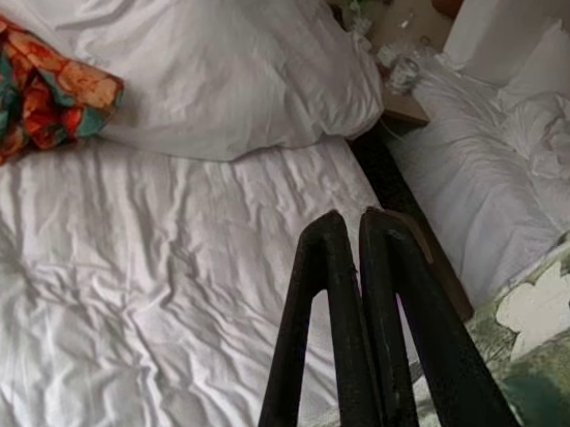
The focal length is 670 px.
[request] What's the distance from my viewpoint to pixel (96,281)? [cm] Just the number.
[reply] 87.6
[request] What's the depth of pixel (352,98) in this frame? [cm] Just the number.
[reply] 139.7
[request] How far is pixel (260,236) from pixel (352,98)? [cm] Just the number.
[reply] 43.7
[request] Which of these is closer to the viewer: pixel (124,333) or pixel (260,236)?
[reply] pixel (124,333)
